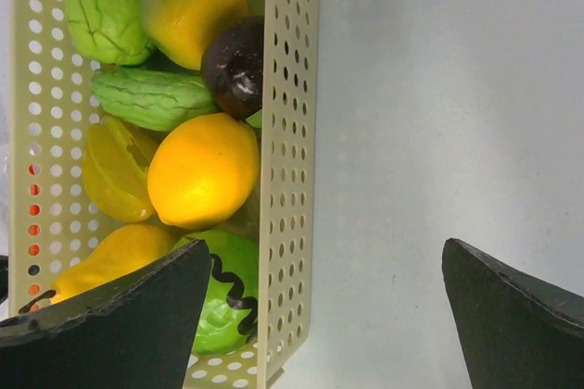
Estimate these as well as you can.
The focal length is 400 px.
Prompt: How far should the hand move laterally to line up with the basket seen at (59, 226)?
(1) left 20.9 cm
(2) right 20.9 cm
Response: (1)

Prompt: how far to the food seen at (155, 99) from the fingertips
(1) 28.7 cm
(2) 20.0 cm
(3) 41.2 cm
Response: (2)

